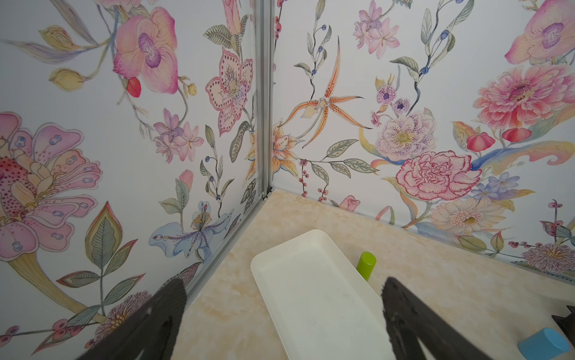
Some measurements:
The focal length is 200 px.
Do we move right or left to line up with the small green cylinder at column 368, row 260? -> right
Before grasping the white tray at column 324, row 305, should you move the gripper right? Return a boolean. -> true
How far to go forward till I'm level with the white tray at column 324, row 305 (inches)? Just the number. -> 7
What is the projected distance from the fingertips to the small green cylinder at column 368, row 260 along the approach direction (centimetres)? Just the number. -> 22
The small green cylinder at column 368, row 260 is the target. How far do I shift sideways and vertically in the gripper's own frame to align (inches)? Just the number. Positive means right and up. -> 7, -9
